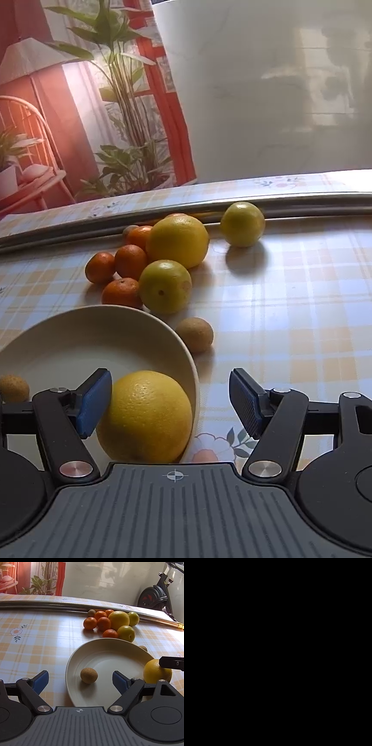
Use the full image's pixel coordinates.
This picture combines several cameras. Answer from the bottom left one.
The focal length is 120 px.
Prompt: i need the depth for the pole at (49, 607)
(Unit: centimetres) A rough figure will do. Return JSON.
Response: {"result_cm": 36}

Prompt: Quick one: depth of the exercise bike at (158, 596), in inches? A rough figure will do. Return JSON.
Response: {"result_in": 41}

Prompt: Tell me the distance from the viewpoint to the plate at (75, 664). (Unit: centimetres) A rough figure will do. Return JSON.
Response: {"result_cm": 21}

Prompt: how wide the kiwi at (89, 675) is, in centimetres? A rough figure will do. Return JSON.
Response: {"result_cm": 3}

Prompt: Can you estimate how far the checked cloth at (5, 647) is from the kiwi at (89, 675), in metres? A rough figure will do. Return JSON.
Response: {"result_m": 0.18}

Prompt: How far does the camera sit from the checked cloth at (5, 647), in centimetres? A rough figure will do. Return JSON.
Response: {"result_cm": 23}

